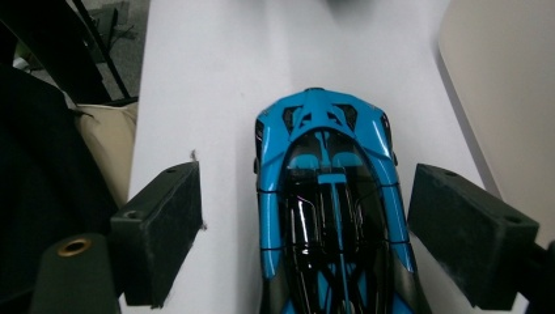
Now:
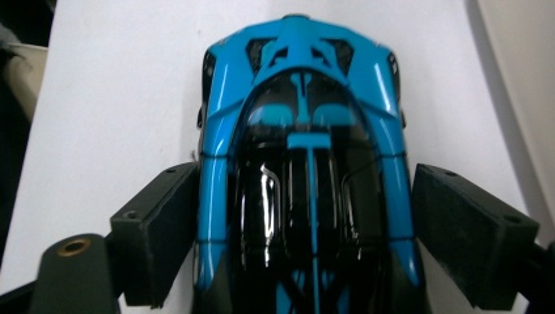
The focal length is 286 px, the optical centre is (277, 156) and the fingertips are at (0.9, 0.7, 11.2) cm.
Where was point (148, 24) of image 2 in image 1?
[206, 91]
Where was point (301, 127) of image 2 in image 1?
[325, 169]
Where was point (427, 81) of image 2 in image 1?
[411, 120]
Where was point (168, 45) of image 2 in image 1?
[221, 105]
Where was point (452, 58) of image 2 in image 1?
[429, 101]
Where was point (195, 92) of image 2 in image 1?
[244, 139]
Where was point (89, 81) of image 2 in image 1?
[168, 133]
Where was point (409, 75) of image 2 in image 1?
[397, 116]
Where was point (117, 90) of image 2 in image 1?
[188, 139]
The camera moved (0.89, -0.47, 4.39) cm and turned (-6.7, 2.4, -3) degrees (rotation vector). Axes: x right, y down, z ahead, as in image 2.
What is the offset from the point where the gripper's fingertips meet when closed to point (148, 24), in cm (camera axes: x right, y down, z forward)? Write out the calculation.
Same point in image 1: (206, 91)
Lens distortion: small
Without the rotation = (206, 91) rotated by (6.7, -2.4, 3) degrees = (195, 50)
Disparity in x = 195 - 148 = 47 px
Pixels from centre = 195 - 277 = -82 px
Depth = (focal length × move right - pixels from centre × move ahead) / disparity = (286 × 0.89 - (-82) × 4.39) / 47 = (254.54 - (-359.98)) / 47 = 614.52 / 47 = 13.1 cm
Right of the camera ≈ -6.0 cm
Down from the camera ≈ -6.2 cm
Offset = (right, down, depth) - fingertips = (-6.0, -6.2, 13.1) - (0.9, 0.7, 11.2) = (-6.9, -6.9, 1.9) cm
Would the fingertips close on that exact spot? no
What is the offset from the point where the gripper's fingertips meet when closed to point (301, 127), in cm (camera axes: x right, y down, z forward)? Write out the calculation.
Same point in image 1: (325, 169)
Lens distortion: small
Without the rotation = (325, 169) rotated by (6.7, -2.4, 3) degrees = (313, 138)
Disparity in x = 313 - 301 = 12 px
Pixels from centre = 313 - 277 = 36 px
Depth = (focal length × move right - pixels from centre × move ahead) / disparity = (286 × 0.89 - 36 × 4.39) / 12 = (254.54 - 158.04) / 12 = 96.5 / 12 = 8.0 cm
Right of the camera = (x - centre x) × depth / focal length = (301 - 277) × 8.0 / 286 = 0.7 cm
Down from the camera = (y - centre y) × depth / focal length = (127 - 156) × 8.0 / 286 = -0.8 cm
Offset = (right, down, depth) - fingertips = (0.7, -0.8, 8.0) - (0.9, 0.7, 11.2) = (-0.2, -1.5, -3.2) cm
Would the fingertips close on that exact spot? no
